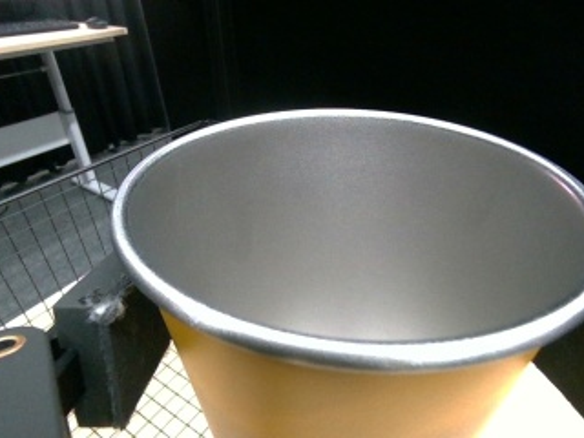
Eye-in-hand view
Q: Which one's further back, pixel column 24, row 141 or pixel column 134, row 340?
A: Pixel column 24, row 141
Q: what is distance of pixel column 148, row 402 to the camera
Measure in centimeters.
A: 30 centimeters
Q: In this picture, how far from the camera is pixel column 530, row 384 (centimeters)?
A: 30 centimeters
Q: Do you think pixel column 272, row 119 or pixel column 68, row 126 is closer to the camera?
A: Pixel column 272, row 119
